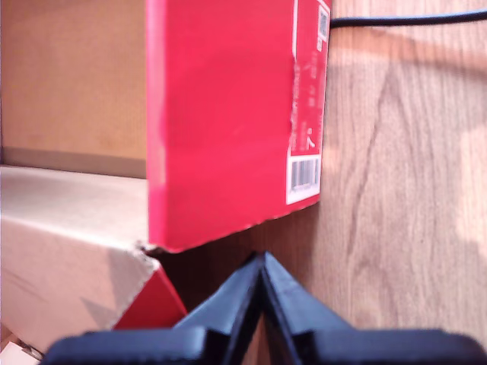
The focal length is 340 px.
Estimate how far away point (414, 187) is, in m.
0.157
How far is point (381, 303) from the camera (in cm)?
16.8
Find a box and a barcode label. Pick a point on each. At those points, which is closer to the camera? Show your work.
Box: at (237, 68), depth ≈ 10.0 cm
Barcode label: at (303, 167), depth ≈ 14.9 cm
Compare the depths: 10.0 < 14.9
Closer: box
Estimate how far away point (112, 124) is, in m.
0.258
